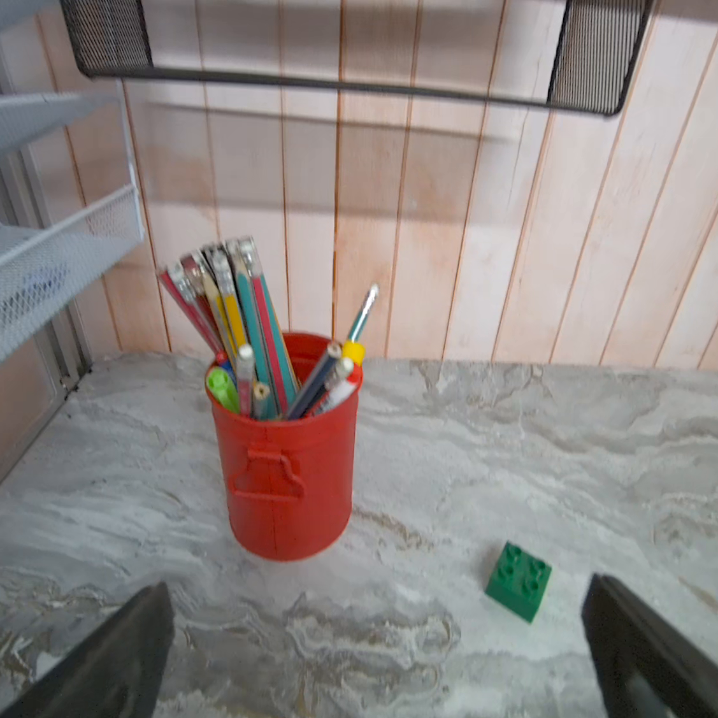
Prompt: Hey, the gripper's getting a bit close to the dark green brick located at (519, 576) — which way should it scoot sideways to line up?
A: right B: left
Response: A

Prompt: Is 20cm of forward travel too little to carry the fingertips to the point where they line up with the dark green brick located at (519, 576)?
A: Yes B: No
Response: B

